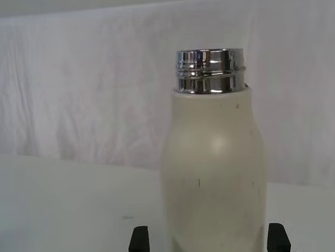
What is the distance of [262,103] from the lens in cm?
51.7

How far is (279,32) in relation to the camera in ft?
1.575

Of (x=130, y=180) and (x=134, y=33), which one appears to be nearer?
(x=130, y=180)

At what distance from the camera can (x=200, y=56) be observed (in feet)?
0.536

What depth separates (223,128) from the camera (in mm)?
162

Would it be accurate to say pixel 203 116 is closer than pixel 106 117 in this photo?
Yes

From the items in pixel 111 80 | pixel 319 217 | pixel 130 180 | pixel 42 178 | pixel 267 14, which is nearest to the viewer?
pixel 319 217

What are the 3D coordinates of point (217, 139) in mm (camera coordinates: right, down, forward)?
(27, 8, 161)

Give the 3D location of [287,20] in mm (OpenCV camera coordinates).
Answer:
(194, -170, 471)

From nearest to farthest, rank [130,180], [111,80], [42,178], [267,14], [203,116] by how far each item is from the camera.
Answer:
[203,116]
[267,14]
[130,180]
[42,178]
[111,80]

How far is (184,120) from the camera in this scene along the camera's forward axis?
0.170 metres

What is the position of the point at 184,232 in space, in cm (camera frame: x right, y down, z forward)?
(1.0, 6.3, 17.5)

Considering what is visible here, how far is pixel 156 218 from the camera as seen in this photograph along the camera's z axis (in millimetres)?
414

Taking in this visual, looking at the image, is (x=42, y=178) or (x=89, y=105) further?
(x=89, y=105)

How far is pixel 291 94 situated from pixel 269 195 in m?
0.174

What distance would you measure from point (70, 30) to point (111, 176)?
1.063 ft

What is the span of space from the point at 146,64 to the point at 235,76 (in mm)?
452

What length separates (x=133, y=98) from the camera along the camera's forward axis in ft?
2.070

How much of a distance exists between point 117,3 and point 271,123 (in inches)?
23.00

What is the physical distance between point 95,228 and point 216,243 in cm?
27.2

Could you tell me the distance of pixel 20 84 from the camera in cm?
75.5

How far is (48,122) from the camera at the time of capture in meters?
0.747

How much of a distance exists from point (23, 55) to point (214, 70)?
2.234 ft
